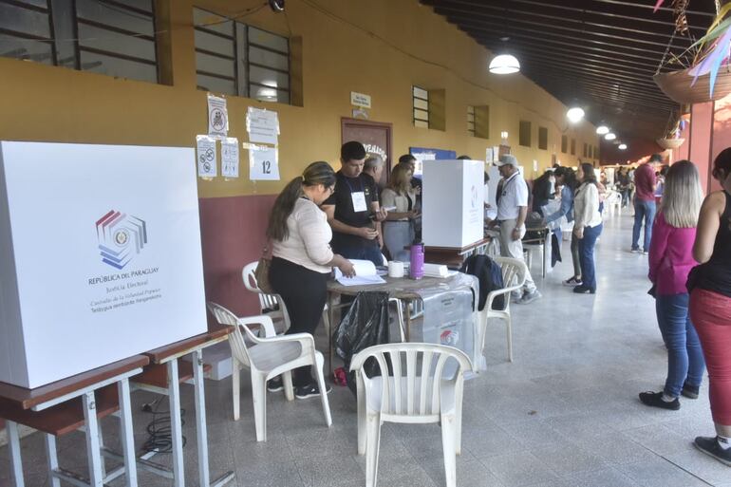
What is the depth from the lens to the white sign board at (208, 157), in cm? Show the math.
Edge pixels: (205, 134), (207, 179)
Actual span parallel to the image plane ~ 34.1 cm
Span in the image = sqrt((207 - 205)**2 + (179 - 134)**2) = 45 px
Focal length ~ 510 px
Distance from the camera = focal length * actual span / span in the image = 510 * 34.1 / 45 = 386.5 cm
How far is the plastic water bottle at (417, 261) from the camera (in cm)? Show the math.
Edge pixels: (417, 242), (416, 279)
Actual span parallel to the image plane ~ 23.5 cm
Span in the image = sqrt((417 - 416)**2 + (279 - 242)**2) = 37 px
Distance from the camera = focal length * actual span / span in the image = 510 * 23.5 / 37 = 323.9 cm
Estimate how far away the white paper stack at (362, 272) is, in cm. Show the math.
Edge pixels: (334, 278), (380, 276)
Actual span parallel to the image plane ~ 29.3 cm
Span in the image = sqrt((380 - 334)**2 + (278 - 276)**2) = 46 px
Distance from the camera = focal length * actual span / span in the image = 510 * 29.3 / 46 = 324.8 cm
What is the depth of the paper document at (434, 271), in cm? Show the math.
Edge pixels: (423, 269), (448, 271)
Actual span parallel to the image plane ~ 16.5 cm
Span in the image = sqrt((448 - 423)**2 + (271 - 269)**2) = 25 px
Distance from the camera = focal length * actual span / span in the image = 510 * 16.5 / 25 = 336.6 cm
